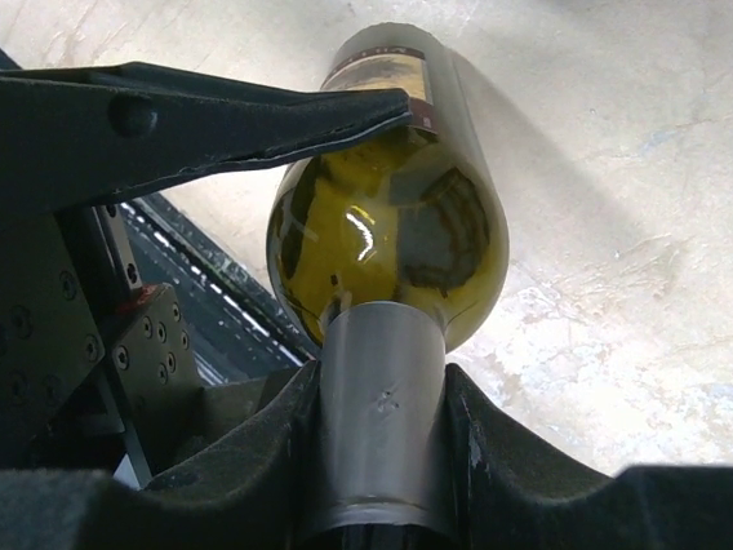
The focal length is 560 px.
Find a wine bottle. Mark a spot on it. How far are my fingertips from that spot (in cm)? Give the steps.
Where the fingertips would meet: at (382, 371), depth ≈ 15.0 cm
Wine bottle: at (387, 226), depth ≈ 14.6 cm
Forward = object depth - fingertip depth = 14.6 - 15.0 = -0.4 cm
Right of the fingertips ≈ 0.1 cm
Down from the fingertips ≈ -3.8 cm
Straight-line distance = sqrt(forward^2 + right^2 + down^2) = sqrt((-0.4)^2 + 0.1^2 + (-3.8)^2) = 3.8 cm
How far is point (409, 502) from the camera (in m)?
0.095
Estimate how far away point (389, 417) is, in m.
0.107
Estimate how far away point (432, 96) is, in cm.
18.8
